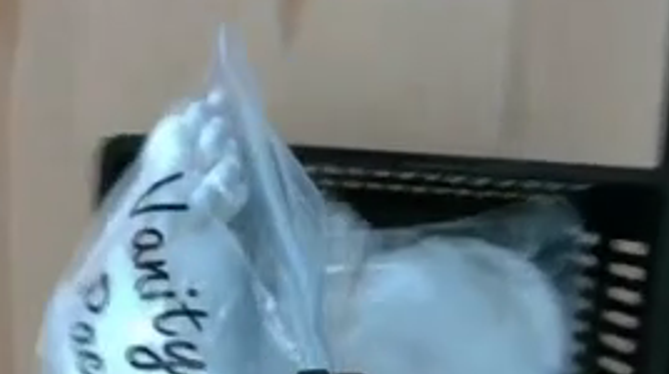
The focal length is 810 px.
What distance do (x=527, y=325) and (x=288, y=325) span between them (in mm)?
98

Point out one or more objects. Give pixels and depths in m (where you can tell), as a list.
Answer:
- corner basket (450, 178): 0.228 m
- clear vanity pack bag (161, 362)

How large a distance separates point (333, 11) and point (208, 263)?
14.7cm

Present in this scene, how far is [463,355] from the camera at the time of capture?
0.213 meters

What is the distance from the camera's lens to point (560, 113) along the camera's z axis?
10.91 inches

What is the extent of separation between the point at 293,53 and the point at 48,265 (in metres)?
0.110

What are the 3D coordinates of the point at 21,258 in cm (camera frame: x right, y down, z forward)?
(-10.9, 2.4, 27.1)

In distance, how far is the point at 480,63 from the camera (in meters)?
0.275

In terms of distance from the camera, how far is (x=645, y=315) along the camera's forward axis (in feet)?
0.749

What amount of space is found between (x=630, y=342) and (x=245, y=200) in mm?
134

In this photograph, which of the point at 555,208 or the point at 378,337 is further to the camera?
the point at 555,208

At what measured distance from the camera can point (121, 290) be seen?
14.6 cm

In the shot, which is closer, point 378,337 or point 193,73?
point 378,337

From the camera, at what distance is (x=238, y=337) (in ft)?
0.467

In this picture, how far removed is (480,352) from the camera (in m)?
0.214

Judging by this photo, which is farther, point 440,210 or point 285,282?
point 440,210

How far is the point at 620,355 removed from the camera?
23.2 centimetres

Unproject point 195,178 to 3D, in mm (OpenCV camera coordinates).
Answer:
(-26, -1, 151)
